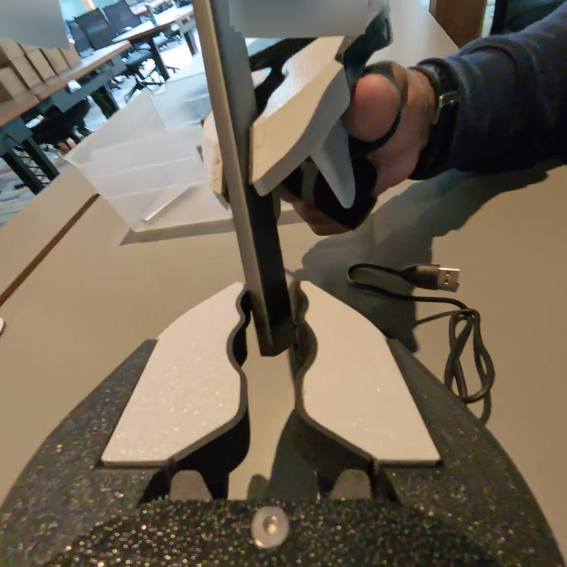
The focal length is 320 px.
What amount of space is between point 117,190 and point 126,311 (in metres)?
0.14

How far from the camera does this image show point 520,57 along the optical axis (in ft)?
0.81

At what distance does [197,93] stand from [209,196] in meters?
0.21

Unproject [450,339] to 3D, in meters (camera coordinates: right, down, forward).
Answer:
(0.105, 0.036, 0.199)

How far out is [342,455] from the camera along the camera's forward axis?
6.2 centimetres

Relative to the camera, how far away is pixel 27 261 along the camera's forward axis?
16.45 inches

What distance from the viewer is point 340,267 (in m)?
0.27

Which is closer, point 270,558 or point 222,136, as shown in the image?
point 270,558

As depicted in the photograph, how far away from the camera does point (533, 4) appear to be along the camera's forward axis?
90.1 centimetres

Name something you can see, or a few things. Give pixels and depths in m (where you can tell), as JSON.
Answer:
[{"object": "slim grey-and-black hub", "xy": [243, 182], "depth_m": 0.111}, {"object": "table", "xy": [142, 283], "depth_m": 0.324}, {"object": "black USB cable", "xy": [463, 345]}]

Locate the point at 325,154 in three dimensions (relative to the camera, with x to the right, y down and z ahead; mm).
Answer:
(17, -50, 132)

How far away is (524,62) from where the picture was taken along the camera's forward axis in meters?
0.25

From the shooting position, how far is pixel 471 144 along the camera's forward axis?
25.5 cm

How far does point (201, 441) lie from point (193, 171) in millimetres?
313

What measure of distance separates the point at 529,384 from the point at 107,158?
1.280 ft

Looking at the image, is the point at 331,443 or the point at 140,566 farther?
the point at 331,443

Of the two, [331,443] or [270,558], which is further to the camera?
[331,443]

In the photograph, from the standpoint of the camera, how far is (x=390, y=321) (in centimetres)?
22.2
